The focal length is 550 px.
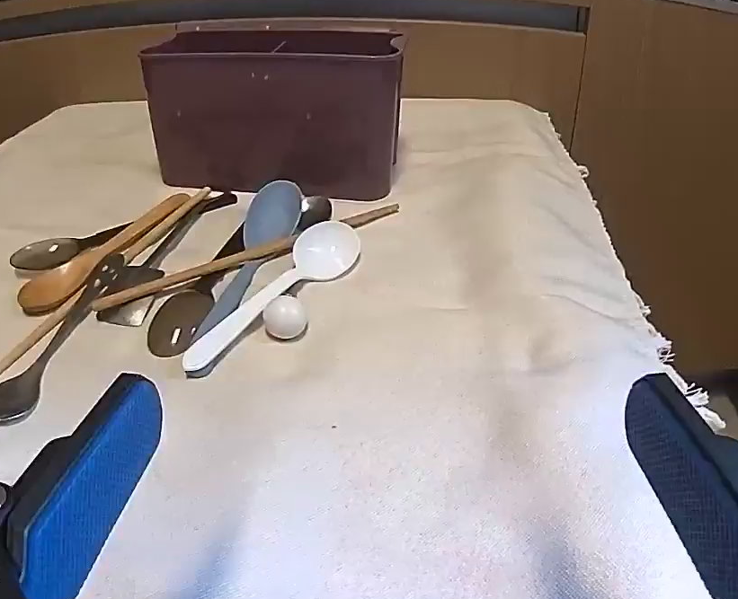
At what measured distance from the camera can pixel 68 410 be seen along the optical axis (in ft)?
0.74

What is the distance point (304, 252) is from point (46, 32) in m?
0.49

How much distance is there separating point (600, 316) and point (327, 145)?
204 millimetres

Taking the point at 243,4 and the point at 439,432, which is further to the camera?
the point at 243,4

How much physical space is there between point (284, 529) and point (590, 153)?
53.0cm

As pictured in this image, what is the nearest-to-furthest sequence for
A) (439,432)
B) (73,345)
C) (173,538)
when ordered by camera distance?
(173,538), (439,432), (73,345)

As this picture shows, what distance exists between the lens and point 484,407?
0.23m

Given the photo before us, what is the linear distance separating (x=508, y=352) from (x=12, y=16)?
0.66 meters

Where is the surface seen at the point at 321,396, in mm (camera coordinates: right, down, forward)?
(-21, 43, 240)

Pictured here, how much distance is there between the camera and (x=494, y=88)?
532 millimetres

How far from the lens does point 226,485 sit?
0.20 m

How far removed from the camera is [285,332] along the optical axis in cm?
26.5

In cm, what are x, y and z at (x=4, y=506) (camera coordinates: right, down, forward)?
(-5.8, 3.6, 7.0)

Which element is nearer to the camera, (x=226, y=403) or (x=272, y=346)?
(x=226, y=403)

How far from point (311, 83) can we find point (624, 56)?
370 millimetres

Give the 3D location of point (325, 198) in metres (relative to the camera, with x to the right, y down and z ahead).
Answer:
(-0.030, -0.070, 0.381)

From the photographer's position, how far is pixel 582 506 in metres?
0.19

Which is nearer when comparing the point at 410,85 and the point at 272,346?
the point at 272,346

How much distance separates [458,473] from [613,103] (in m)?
0.48

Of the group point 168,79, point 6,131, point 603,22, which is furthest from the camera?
point 6,131

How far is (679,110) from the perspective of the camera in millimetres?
526

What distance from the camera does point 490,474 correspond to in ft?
0.67

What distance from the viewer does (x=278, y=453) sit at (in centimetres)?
21.6
